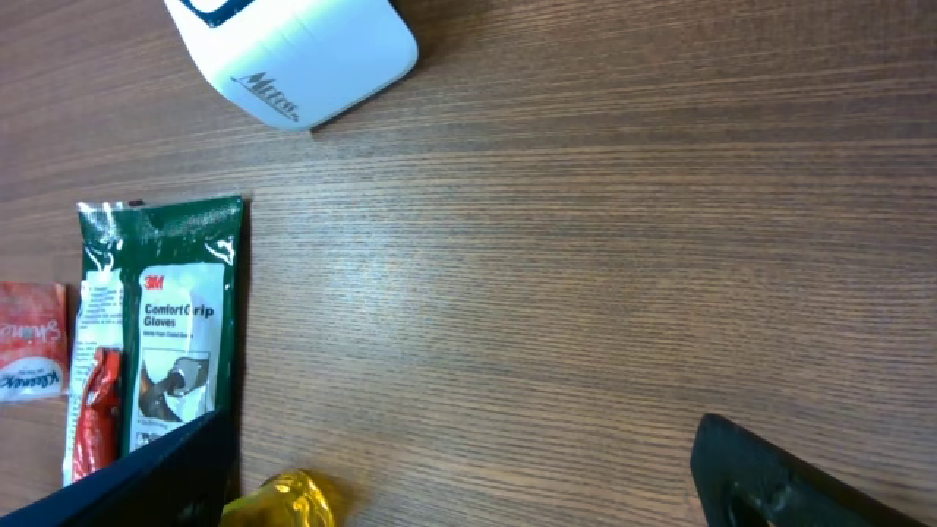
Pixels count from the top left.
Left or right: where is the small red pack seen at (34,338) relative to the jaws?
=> left
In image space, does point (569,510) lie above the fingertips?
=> no
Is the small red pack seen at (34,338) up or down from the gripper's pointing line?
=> down
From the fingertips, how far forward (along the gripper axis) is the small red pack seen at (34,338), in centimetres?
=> 17.5
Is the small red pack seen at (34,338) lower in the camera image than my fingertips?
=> no
